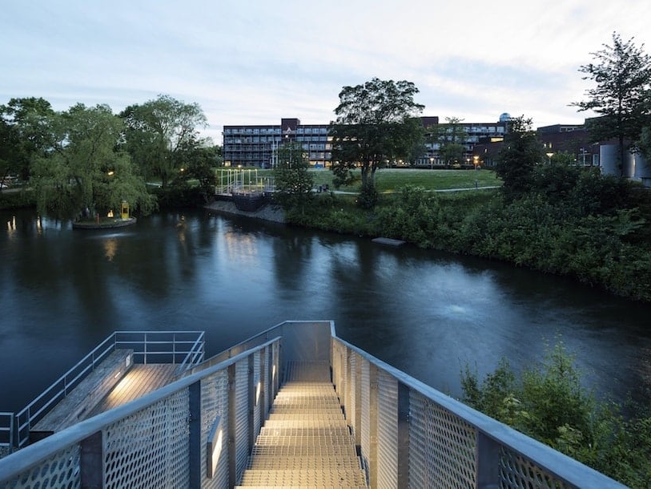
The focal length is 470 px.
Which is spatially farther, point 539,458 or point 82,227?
point 82,227

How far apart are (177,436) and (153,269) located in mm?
23697

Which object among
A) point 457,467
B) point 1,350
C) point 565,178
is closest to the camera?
point 457,467

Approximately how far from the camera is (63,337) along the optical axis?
14.7 meters

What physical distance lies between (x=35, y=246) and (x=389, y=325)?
24868mm

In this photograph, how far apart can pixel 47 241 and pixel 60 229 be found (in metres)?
6.28

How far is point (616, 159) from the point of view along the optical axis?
30094 millimetres

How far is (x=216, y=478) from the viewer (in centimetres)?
325

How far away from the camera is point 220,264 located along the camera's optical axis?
26371 millimetres

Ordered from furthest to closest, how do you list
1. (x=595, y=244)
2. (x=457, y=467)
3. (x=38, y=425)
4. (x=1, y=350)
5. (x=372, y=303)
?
(x=595, y=244)
(x=372, y=303)
(x=1, y=350)
(x=38, y=425)
(x=457, y=467)

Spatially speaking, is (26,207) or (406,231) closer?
(406,231)

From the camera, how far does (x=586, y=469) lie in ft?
3.80

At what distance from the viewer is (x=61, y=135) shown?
37.9m

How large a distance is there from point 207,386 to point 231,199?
55.0 metres

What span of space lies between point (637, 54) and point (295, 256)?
22.8 metres

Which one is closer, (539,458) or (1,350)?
(539,458)

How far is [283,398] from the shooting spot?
848cm

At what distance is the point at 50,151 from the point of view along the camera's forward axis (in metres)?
39.4

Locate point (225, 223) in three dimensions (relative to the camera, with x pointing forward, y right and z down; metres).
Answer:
(45.11, -9.67, -2.05)

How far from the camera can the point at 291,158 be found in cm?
4487

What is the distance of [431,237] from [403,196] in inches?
258

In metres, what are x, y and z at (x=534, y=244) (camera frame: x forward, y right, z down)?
(26.42, 11.60, 0.02)

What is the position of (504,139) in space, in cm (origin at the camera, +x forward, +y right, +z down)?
(3416, 1284, -758)
